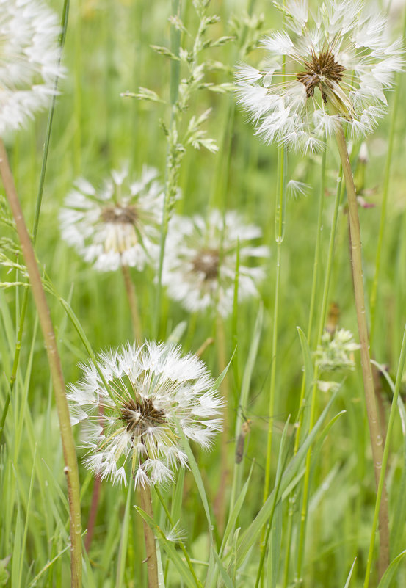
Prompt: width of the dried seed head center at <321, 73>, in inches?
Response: 0.6 in

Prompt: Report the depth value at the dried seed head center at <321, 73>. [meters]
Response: 0.256 m

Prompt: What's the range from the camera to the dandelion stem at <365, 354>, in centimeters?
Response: 26.1 cm

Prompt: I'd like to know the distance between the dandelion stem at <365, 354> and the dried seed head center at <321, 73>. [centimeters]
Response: 7.9 cm

